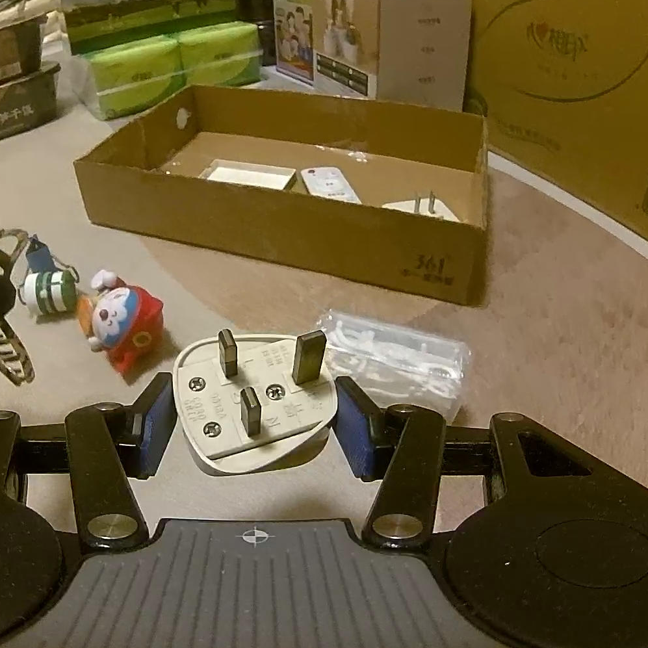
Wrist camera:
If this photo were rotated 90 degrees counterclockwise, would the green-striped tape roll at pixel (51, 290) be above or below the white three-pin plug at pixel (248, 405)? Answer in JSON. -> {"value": "below"}
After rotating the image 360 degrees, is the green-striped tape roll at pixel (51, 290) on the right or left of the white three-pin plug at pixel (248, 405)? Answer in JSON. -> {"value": "left"}
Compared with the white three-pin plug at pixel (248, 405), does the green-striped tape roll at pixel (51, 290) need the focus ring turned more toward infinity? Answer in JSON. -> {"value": "yes"}
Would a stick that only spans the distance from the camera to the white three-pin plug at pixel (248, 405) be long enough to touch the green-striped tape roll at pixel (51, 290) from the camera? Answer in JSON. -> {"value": "no"}
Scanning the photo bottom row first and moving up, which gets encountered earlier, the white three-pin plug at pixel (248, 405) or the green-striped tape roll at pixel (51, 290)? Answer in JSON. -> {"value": "the white three-pin plug"}
